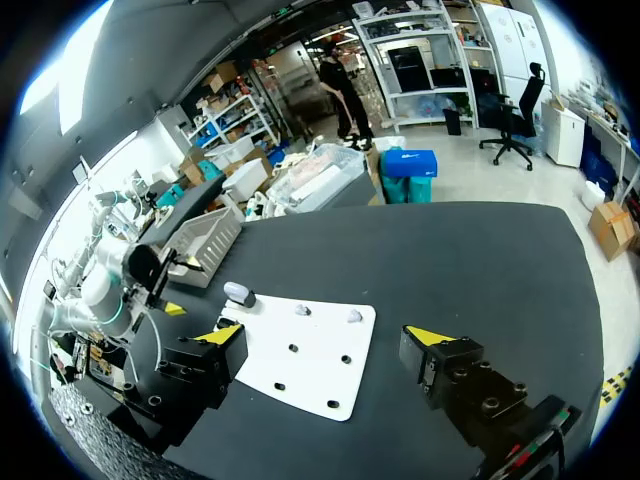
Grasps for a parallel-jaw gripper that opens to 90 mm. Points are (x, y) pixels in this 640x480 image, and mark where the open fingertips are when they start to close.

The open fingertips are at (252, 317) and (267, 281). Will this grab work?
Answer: No

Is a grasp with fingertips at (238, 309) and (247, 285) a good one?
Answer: Yes

